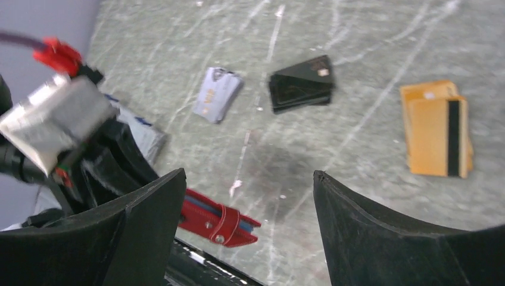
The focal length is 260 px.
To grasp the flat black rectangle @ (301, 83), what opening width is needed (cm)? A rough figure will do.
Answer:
Around 6cm.
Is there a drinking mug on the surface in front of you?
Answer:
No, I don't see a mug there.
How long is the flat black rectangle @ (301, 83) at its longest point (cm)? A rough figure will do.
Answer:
Around 10cm.
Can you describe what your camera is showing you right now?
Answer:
I'm looking down at a grey, mottled surface with several flat, roughly rectangular items spread over it, including a pale one, a black one and an orange-yellow one with a dark stripe. A blurry white, black and red mechanism is close to the camera on the left, and dark gripper parts reach in from the bottom edge.
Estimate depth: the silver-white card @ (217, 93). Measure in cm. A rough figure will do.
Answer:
Around 44cm.
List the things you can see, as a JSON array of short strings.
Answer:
["pale silvery flat rectangle", "black flat rectangle", "orange-yellow item with a dark stripe", "pale item partly hidden at the left", "white, black and red mechanism", "dark gripper parts", "grey mottled surface"]
